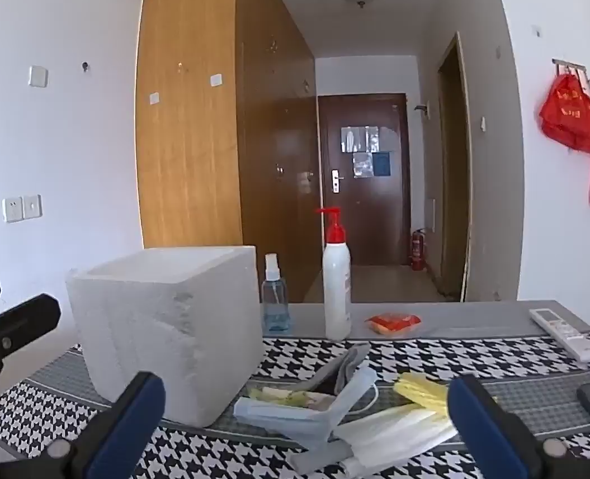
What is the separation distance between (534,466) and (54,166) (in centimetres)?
152.6

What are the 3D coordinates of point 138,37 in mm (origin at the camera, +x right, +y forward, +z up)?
(-873, 1541, 1163)

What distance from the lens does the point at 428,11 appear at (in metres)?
2.37

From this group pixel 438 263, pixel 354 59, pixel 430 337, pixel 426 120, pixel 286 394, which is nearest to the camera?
pixel 286 394

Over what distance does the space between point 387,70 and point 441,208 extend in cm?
190.0

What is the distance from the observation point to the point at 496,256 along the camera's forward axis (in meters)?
1.54

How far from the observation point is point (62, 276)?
3.820ft

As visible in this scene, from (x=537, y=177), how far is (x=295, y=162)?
1.87 metres

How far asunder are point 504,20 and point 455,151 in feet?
5.06

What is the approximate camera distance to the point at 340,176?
12.898 feet

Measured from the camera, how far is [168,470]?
243 mm

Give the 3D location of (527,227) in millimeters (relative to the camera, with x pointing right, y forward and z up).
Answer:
(977, 1208, 78)

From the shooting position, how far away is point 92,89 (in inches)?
50.45

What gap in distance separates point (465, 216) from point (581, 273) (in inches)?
59.82

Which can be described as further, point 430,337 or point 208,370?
point 430,337

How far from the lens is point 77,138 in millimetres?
1232

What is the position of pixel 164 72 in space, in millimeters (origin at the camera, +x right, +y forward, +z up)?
(-679, 1549, 887)

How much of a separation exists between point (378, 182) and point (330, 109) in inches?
40.74

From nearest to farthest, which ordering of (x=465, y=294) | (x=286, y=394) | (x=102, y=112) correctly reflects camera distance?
(x=286, y=394) → (x=102, y=112) → (x=465, y=294)

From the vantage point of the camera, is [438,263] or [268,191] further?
[438,263]

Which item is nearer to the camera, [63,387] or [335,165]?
[63,387]

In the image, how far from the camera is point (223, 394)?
1.107ft

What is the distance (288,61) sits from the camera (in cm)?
248.7
